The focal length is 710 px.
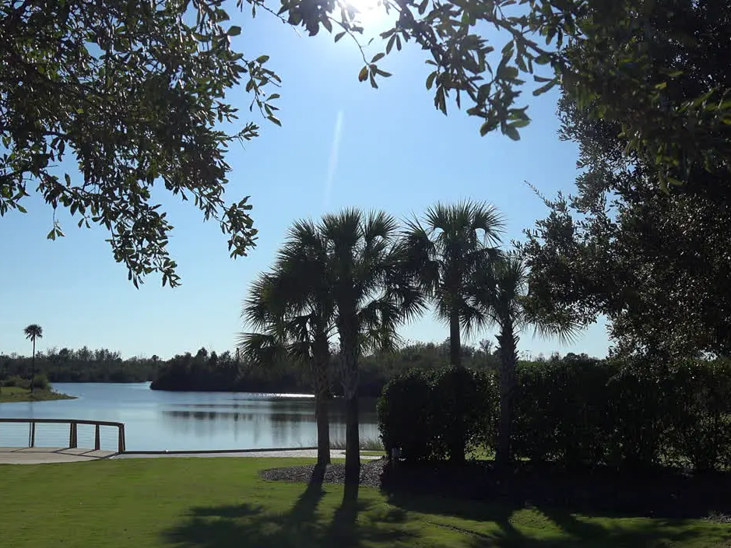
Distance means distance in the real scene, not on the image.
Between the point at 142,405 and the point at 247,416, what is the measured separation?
22.5m

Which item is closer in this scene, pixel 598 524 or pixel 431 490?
pixel 598 524

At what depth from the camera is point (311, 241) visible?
14567mm

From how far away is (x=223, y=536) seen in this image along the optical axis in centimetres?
870

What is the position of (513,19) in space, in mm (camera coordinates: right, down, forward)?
(875, -1517, 4274)

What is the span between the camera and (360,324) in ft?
47.4

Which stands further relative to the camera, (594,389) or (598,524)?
(594,389)

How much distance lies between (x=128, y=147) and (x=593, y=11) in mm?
4390

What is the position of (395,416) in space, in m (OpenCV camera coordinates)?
(0.63, 3.01, 14.96)

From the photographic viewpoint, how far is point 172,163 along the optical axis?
6.76 m

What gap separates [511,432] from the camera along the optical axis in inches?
571

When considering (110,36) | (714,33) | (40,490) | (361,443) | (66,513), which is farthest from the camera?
(361,443)

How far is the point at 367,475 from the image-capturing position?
47.1 feet

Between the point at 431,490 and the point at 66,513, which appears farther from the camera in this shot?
the point at 431,490

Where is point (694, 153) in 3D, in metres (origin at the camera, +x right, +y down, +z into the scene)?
(1.79, -0.66, 4.00)

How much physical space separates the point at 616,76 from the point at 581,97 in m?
0.25

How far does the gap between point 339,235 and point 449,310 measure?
287 centimetres

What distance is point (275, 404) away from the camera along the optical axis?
6376cm

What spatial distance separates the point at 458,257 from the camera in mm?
15682

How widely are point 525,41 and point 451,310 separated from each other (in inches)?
447

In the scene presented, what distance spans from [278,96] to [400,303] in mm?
8849

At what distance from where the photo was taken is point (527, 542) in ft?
29.8

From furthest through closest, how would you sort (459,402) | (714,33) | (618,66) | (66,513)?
(459,402)
(66,513)
(714,33)
(618,66)
